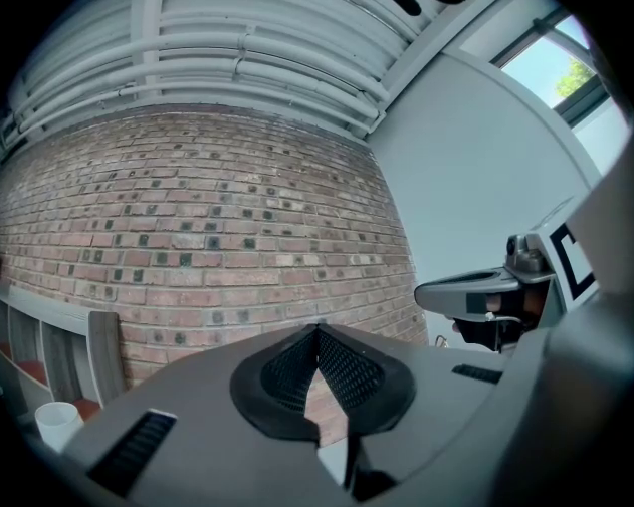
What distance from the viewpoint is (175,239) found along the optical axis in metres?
0.381

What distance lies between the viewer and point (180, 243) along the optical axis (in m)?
0.385

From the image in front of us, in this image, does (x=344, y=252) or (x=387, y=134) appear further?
(x=387, y=134)

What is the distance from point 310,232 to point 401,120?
1268 mm

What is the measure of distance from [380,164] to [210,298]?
4.741 ft

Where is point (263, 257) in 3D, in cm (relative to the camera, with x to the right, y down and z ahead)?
(-17.9, 1.4, 49.6)

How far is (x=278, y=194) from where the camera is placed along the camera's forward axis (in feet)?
1.983

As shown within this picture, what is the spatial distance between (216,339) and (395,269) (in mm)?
845

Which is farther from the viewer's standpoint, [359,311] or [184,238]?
[359,311]

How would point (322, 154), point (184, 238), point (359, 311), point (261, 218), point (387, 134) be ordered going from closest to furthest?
point (184, 238), point (261, 218), point (359, 311), point (322, 154), point (387, 134)

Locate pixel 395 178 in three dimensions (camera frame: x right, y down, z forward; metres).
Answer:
(0.597, -0.576, 1.017)

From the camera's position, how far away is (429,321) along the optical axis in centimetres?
75.7

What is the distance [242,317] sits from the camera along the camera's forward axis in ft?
1.339

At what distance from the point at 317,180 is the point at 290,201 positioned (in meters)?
0.222

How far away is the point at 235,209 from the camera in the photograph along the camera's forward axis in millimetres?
502

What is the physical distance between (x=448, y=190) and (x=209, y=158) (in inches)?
49.25

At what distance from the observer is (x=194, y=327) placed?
338 millimetres

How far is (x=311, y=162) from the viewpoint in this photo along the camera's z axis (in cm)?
77.1

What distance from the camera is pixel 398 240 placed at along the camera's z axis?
87.9 centimetres

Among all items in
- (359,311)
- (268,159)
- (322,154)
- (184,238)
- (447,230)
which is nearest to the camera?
(184,238)

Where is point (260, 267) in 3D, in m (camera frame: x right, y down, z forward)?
(-0.185, 0.046, 0.483)

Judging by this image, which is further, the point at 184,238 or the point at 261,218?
the point at 261,218

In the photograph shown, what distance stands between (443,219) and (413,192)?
0.945ft
